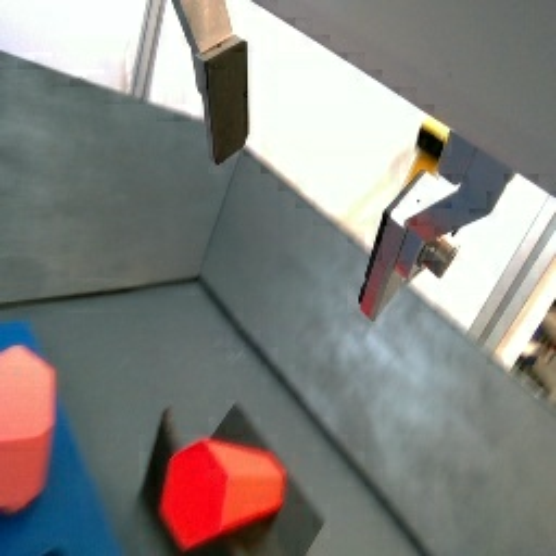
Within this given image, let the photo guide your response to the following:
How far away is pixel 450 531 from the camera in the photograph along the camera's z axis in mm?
372

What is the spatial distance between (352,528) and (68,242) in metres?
0.400

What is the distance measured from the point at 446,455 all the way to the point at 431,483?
0.032 meters

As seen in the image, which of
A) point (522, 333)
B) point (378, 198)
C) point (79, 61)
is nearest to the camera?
point (522, 333)

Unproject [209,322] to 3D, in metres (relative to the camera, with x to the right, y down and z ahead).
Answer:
(-0.090, 0.046, 0.494)

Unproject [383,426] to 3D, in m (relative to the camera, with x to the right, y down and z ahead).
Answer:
(0.140, 0.137, 0.422)

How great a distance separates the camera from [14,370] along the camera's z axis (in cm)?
19.3

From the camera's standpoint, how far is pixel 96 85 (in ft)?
1.448

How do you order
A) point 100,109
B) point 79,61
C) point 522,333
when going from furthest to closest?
point 79,61, point 522,333, point 100,109

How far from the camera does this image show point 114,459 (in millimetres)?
293

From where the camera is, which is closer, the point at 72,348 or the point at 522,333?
the point at 72,348

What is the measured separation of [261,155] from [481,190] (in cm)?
67.5

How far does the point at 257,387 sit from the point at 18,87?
1.239 ft

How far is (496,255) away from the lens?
51.2 centimetres

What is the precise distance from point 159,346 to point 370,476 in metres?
0.279

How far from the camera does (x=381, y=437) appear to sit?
0.418 m

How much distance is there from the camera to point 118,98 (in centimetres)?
46.3

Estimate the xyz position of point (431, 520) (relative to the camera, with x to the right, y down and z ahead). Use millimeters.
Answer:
(180, 202, 378)

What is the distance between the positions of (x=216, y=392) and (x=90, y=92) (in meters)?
0.328

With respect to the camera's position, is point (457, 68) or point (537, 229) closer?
point (457, 68)

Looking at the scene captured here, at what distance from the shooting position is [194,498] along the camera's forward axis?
0.180 metres

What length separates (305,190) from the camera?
67.5 cm

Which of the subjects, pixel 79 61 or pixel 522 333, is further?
pixel 79 61
